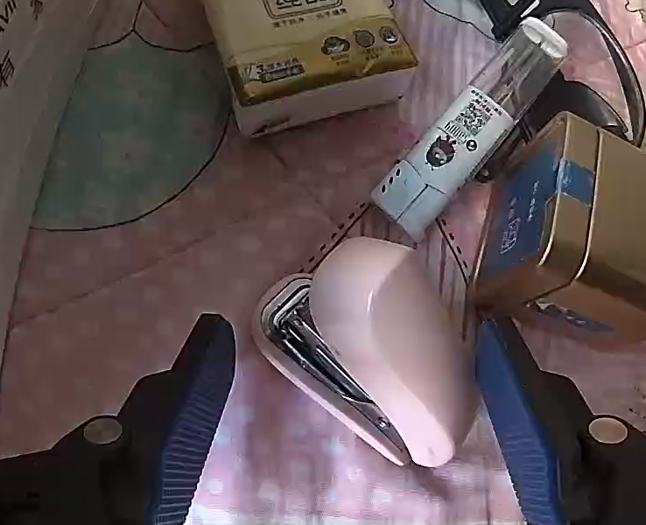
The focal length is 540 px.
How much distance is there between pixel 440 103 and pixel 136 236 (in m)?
0.11

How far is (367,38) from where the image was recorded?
0.14 meters

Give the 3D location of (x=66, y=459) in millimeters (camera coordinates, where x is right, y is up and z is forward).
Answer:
(-40, -32, 73)

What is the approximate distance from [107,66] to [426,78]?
10.7 cm

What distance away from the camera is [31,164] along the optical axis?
129mm

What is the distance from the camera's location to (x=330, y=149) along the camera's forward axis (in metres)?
0.16

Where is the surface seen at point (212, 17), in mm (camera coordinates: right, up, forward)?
(-33, 69, 141)

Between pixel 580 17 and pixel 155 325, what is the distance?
0.17m

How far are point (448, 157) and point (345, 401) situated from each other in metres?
0.07

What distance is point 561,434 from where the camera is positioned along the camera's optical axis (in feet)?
0.26

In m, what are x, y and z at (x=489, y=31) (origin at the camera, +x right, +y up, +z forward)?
(0.064, 0.087, 0.184)

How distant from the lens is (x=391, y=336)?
0.12m

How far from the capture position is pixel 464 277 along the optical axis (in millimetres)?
158

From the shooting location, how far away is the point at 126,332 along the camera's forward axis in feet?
0.45

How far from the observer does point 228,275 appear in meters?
0.14

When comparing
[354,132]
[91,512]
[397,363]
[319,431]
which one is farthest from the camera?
[354,132]

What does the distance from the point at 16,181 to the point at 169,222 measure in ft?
0.15

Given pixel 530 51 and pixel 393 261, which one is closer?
pixel 393 261

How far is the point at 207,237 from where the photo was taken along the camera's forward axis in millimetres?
147

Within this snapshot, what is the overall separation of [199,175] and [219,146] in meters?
0.01

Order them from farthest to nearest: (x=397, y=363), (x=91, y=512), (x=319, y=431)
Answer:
(x=319, y=431)
(x=397, y=363)
(x=91, y=512)

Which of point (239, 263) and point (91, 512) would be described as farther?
point (239, 263)
